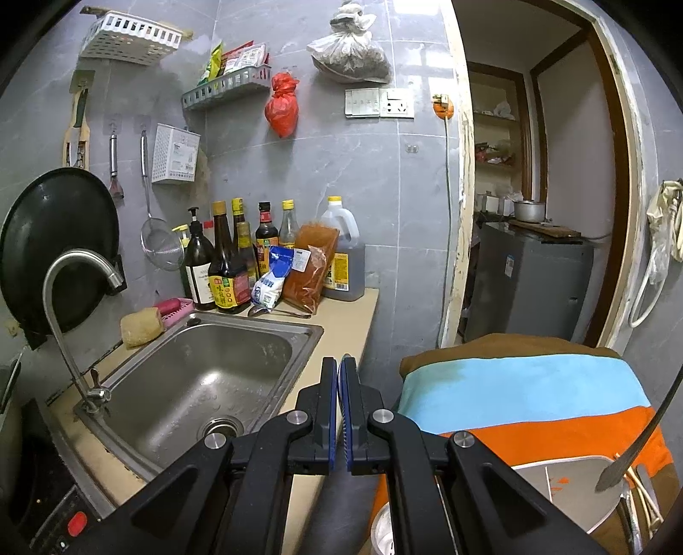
steel sink pixel	(239, 342)
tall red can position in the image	Not in frame
more distant: the blue-and-white packet @ (271, 284) or the point at (467, 327)	The point at (467, 327)
pixel of the strainer	(160, 248)
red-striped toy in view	False
pixel of the red spice bag	(312, 269)
the point at (439, 300) z distance from camera	699 millimetres
